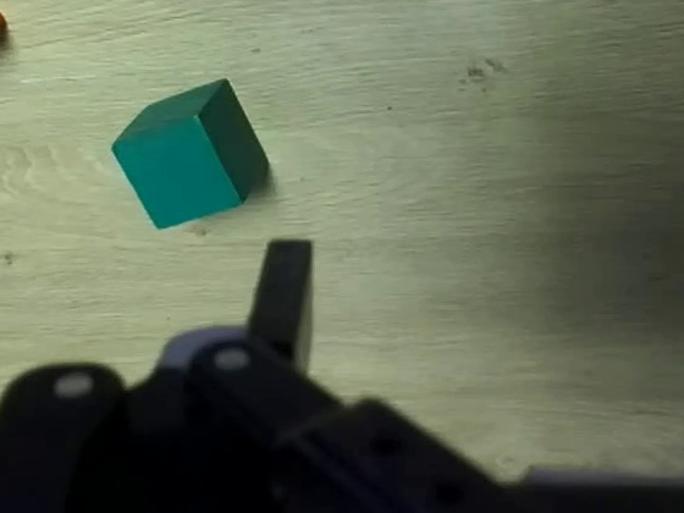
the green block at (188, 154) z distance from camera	42.1 cm
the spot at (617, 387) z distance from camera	51.5 cm
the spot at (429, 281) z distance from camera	49.7 cm
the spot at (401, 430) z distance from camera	9.6 cm
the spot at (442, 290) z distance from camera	49.9 cm
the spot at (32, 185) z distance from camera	50.1 cm
